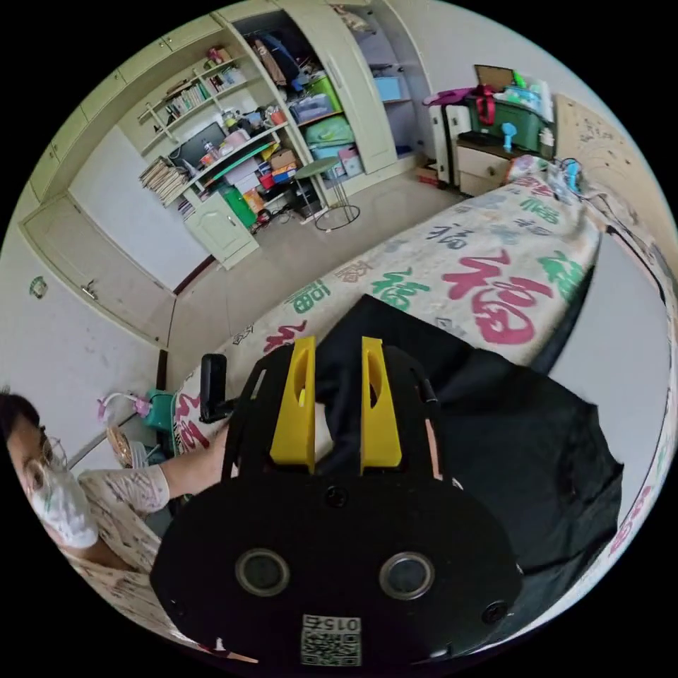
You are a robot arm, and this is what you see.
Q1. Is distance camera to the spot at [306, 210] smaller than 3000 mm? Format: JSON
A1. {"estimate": true}

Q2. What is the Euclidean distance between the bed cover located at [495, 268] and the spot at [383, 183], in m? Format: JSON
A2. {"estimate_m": 2.287}

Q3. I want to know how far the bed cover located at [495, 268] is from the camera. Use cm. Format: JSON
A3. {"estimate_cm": 38.8}

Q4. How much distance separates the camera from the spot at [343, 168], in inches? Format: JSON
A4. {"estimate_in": 69.9}

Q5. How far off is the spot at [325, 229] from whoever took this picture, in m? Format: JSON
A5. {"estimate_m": 1.782}

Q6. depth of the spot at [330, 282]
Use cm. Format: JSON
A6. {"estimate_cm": 53.7}

